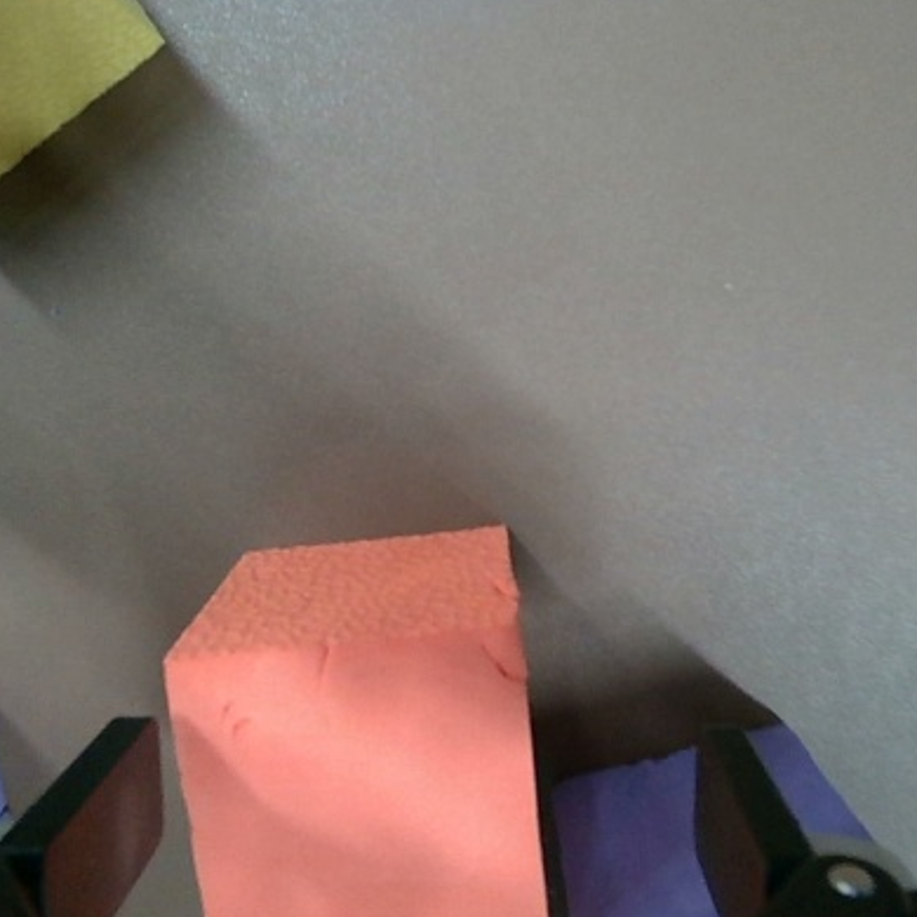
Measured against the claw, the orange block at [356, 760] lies left.
